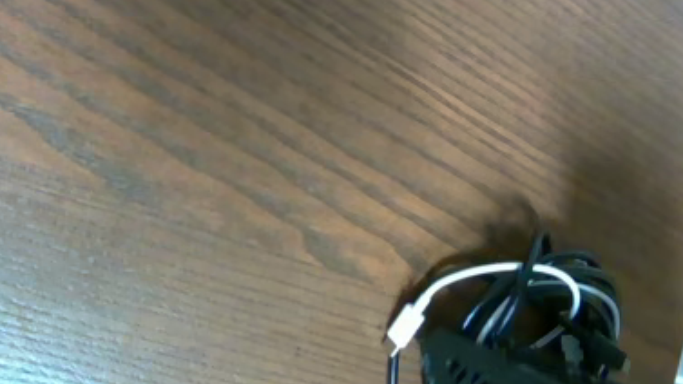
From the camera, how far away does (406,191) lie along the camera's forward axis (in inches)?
10.32

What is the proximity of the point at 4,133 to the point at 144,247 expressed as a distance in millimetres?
60

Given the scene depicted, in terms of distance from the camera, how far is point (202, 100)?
221mm

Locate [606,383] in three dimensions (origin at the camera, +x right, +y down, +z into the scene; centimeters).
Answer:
(11.0, 7.9, 24.1)

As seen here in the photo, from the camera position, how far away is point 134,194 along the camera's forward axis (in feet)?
0.694

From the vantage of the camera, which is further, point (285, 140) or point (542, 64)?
point (542, 64)

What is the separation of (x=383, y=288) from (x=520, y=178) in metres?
0.091

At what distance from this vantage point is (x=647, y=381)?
34.0 cm

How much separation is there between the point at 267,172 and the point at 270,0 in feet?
0.218

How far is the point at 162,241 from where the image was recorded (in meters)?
0.216

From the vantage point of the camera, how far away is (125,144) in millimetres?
210

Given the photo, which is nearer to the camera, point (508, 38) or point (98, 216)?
point (98, 216)

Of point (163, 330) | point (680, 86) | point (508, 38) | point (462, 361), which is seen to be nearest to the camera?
point (163, 330)

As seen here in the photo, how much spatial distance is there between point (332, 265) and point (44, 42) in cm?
13.5

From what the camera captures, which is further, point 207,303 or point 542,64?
point 542,64

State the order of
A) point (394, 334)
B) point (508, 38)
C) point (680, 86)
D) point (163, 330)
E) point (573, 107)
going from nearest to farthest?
point (163, 330) → point (394, 334) → point (508, 38) → point (573, 107) → point (680, 86)

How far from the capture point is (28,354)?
198 mm

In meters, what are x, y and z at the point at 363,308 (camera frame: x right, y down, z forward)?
(0.009, 0.051, 0.255)

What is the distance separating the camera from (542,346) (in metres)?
0.273

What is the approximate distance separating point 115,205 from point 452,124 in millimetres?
149

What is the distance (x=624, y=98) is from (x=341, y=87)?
0.168 metres

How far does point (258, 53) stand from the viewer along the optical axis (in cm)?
23.0

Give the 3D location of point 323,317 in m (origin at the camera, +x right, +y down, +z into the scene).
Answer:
(-0.008, 0.053, 0.247)
